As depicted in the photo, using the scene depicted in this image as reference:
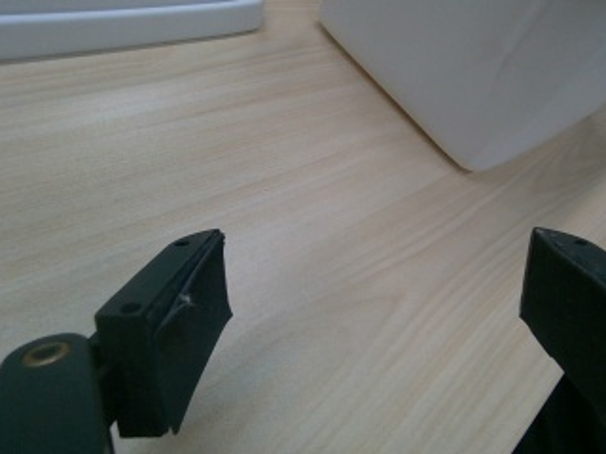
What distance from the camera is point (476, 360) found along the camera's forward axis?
0.592 ft

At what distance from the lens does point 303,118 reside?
23.9 cm

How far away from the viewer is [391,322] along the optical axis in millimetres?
180

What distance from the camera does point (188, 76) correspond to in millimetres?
230

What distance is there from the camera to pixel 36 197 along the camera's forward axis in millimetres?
167

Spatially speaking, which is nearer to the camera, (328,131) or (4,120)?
(4,120)

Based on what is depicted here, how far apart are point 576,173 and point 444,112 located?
5.16 inches

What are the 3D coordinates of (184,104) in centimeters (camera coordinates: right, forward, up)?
(-6.0, 21.7, 6.3)

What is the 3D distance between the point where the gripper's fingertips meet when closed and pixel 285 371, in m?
0.069

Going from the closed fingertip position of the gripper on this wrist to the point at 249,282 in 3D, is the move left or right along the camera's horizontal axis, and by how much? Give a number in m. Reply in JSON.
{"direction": "left", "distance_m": 0.041}

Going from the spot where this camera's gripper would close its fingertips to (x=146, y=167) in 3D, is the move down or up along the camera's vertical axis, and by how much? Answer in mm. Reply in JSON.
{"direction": "up", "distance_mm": 34}

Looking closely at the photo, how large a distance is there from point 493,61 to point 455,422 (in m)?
0.174

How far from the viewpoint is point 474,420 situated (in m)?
0.165

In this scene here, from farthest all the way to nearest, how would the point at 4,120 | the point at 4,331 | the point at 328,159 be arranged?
the point at 328,159, the point at 4,120, the point at 4,331

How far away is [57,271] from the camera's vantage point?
6.07 inches

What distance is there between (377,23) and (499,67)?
0.277 ft

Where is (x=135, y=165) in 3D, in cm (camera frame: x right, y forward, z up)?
(-7.4, 18.8, 2.7)

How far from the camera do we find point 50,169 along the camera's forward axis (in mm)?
175

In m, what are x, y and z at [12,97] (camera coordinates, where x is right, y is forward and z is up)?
(-0.127, 0.189, 0.057)

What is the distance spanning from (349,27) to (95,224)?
0.658ft

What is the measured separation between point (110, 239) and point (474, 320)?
0.165 meters

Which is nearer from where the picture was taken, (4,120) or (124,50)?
(4,120)

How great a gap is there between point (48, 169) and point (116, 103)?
1.91 inches

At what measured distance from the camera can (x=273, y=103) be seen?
23.9 centimetres

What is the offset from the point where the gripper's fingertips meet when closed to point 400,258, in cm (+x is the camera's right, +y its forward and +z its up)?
(3.0, 9.0, -0.8)

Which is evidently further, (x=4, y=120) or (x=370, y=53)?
(x=370, y=53)

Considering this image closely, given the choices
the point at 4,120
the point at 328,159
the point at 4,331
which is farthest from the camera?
the point at 328,159
